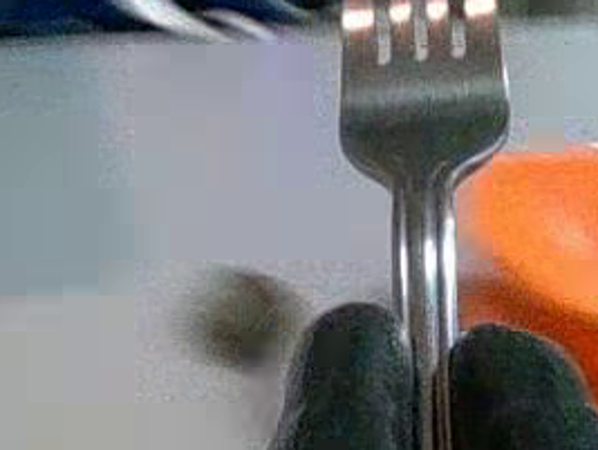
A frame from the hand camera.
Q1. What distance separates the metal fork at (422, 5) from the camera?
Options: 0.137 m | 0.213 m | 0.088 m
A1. 0.137 m

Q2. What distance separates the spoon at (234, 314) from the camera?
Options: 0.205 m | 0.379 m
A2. 0.379 m

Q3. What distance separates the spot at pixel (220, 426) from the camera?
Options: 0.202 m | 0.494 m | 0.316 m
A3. 0.316 m

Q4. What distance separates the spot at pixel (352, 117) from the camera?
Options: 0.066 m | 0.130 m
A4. 0.130 m

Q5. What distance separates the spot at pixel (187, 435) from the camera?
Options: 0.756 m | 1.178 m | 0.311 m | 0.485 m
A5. 0.311 m

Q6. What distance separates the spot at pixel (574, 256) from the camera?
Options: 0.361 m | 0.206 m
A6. 0.361 m

